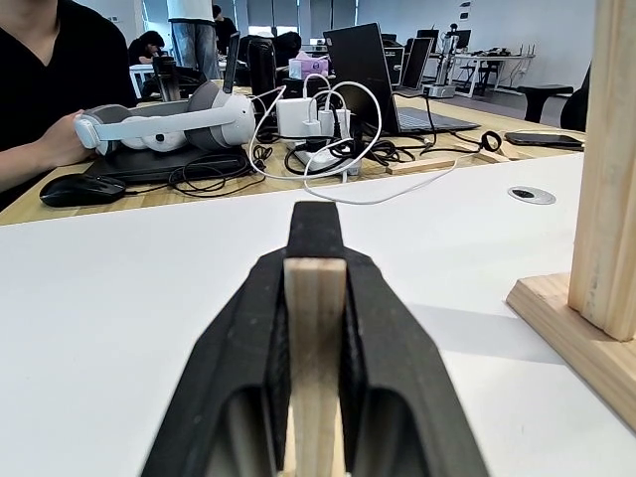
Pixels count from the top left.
Which is closer to the camera if you compare the point at (213, 271) and the point at (413, 197)? Answer in a sentence.
The closer one is the point at (213, 271).
At what distance from the camera does the point at (150, 195) appear? Answer in a sentence.
The camera is 466 millimetres from the point at (150, 195).
How far is the point at (413, 197) located from the point at (150, 195)? Answer in a sentence.
I'd say 399 millimetres.
please estimate depth for the point at (227, 191)
Tell me briefly.
Roughly 483 millimetres from the viewpoint.
At what distance from the camera does the point at (79, 147) appear? Answer in a sentence.
I'd say 571 millimetres.
Work out whether the point at (25, 320) or the point at (18, 265) is the more distant one. Tell me briefly.
Looks like the point at (18, 265).
